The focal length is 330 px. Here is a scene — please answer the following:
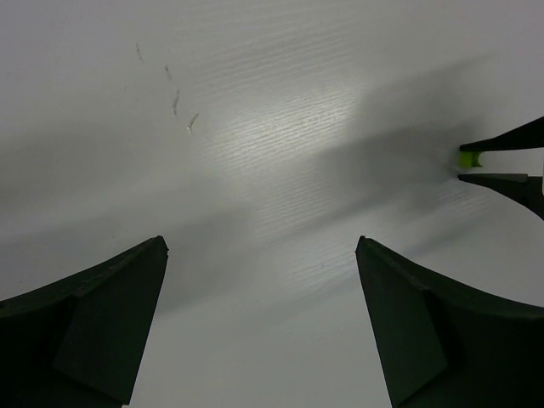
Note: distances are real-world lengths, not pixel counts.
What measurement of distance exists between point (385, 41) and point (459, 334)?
0.270 m

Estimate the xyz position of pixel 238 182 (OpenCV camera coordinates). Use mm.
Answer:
(-28, -17, 258)

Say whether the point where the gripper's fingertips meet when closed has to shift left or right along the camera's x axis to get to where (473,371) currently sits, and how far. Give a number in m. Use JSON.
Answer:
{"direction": "right", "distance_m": 0.045}

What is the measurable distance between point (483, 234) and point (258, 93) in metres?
0.267

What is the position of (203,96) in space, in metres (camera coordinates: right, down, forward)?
(-0.052, -0.078, 0.242)

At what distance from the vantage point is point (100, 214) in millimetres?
233

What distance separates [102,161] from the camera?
22.9 cm

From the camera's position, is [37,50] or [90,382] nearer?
[90,382]

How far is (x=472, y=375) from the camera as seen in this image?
0.065 m

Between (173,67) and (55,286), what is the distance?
0.185 m

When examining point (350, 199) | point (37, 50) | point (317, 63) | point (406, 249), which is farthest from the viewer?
point (406, 249)

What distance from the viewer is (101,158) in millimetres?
228

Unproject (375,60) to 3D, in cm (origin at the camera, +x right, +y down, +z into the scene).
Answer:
(8.3, -12.0, 27.6)

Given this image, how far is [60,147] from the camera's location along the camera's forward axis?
8.68 inches

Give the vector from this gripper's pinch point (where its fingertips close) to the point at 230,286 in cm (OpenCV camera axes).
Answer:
(-2.9, 4.7, 12.0)

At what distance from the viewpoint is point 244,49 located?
0.804 ft

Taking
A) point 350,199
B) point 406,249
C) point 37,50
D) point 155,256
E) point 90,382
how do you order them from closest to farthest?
point 90,382, point 155,256, point 37,50, point 350,199, point 406,249

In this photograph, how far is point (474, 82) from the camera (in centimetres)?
30.8

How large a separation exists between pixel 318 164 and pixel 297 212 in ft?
0.143

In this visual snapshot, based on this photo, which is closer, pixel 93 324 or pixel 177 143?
pixel 93 324

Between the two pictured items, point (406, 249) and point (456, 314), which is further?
point (406, 249)

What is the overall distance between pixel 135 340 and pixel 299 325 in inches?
7.76

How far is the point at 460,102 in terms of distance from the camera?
30.7cm

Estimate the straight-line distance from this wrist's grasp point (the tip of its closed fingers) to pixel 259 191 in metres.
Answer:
0.119

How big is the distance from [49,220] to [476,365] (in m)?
0.252

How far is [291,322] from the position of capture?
290mm

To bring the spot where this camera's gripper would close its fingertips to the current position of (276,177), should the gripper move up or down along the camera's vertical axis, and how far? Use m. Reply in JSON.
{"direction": "up", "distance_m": 0.040}
